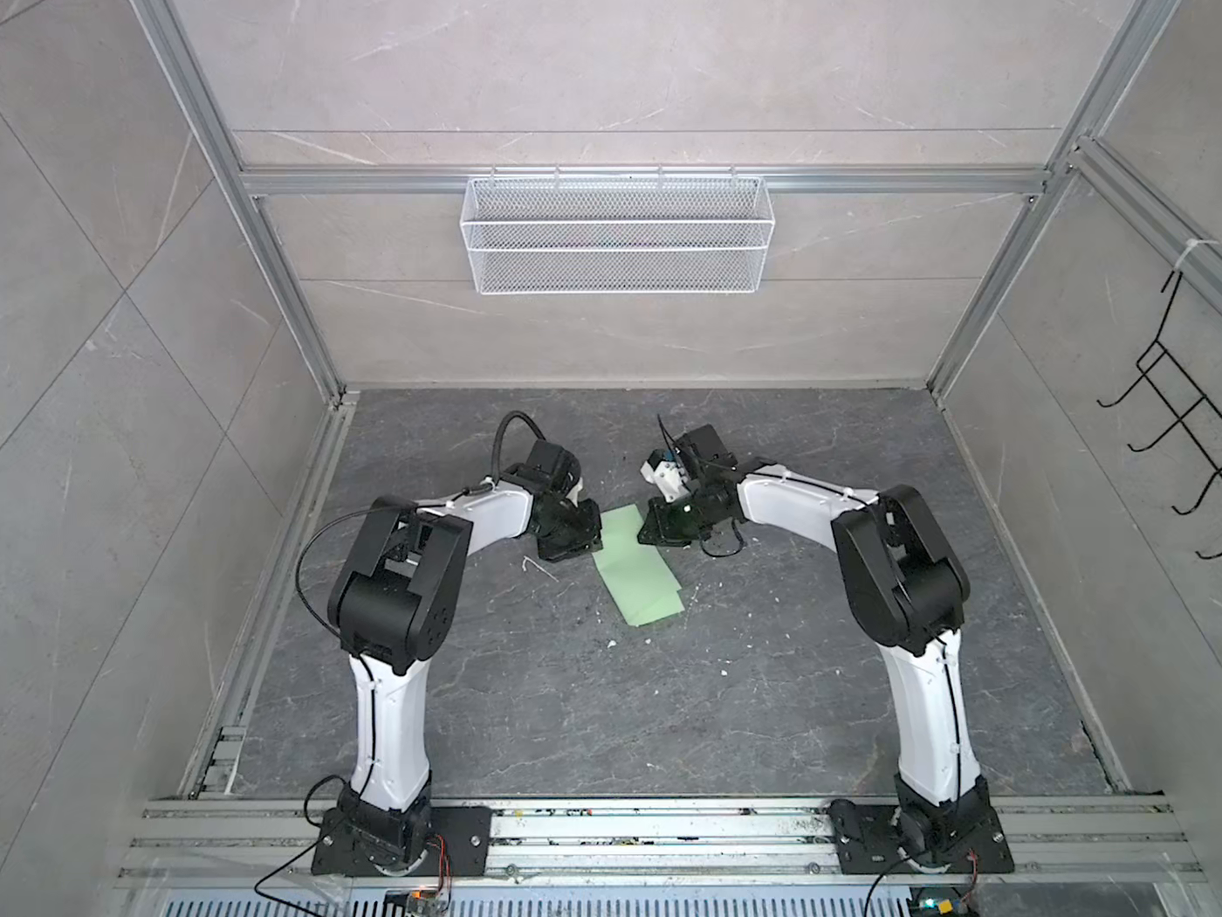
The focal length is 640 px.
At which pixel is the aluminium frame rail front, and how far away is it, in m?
(202, 841), 0.760 m
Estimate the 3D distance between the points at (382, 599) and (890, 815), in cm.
65.7
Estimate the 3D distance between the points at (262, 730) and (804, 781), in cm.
70.3
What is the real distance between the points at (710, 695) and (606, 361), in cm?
63.6
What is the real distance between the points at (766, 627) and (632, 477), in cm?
33.2
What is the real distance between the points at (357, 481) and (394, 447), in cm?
8.8
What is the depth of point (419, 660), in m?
0.544
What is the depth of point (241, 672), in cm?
93.5
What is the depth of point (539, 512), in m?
0.776
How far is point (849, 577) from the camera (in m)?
0.597
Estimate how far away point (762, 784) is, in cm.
79.5
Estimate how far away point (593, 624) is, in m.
0.927
